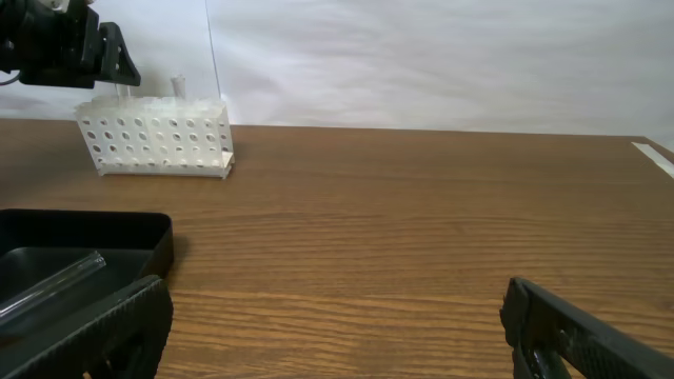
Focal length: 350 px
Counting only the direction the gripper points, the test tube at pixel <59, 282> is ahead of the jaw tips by 121 millimeters.
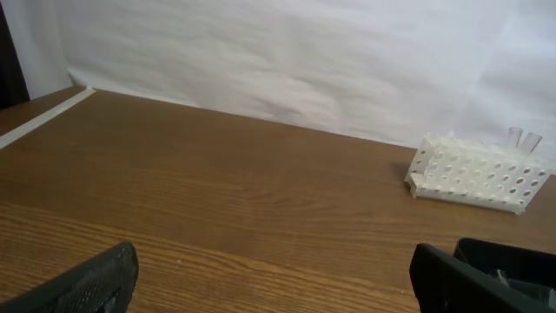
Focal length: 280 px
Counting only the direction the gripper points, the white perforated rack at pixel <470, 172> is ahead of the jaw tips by 310 millimeters.
